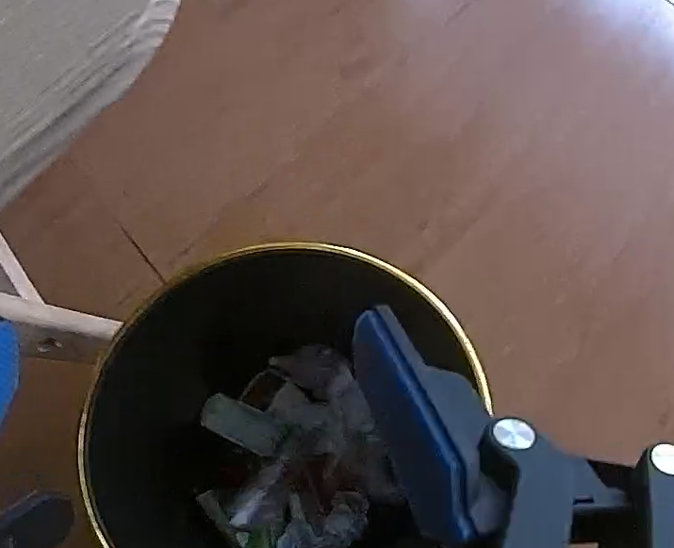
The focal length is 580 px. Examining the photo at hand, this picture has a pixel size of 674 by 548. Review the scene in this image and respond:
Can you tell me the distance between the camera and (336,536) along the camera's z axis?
1.471 ft

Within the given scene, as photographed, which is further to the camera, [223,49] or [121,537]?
[223,49]

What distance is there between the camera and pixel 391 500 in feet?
1.539

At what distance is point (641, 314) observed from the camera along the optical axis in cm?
58.0

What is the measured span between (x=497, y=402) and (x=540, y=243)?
6.97 inches

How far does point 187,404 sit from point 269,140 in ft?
1.152

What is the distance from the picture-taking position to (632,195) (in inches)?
24.62

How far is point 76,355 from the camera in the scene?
17.15 inches

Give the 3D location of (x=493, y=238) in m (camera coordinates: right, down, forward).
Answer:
(0.174, -0.034, 0.623)

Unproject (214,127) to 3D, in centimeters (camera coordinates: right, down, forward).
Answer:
(-15.2, -18.3, 69.7)

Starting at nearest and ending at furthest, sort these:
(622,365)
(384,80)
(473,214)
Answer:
1. (622,365)
2. (473,214)
3. (384,80)

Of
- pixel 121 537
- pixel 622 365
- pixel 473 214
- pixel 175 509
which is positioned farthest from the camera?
pixel 473 214

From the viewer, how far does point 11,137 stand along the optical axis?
0.585 ft

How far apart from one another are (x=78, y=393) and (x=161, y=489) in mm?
228

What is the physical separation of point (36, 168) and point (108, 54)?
51 millimetres

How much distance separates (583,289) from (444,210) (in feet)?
0.600

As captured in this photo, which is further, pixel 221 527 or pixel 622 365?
pixel 622 365

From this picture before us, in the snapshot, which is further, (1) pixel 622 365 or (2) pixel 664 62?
(2) pixel 664 62

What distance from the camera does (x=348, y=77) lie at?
70.9 cm

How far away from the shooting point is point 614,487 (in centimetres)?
8.6

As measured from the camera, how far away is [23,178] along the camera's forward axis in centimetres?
18.4

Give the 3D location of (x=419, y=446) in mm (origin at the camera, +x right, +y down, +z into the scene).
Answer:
(14, 28, 92)

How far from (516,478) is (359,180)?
0.597 meters
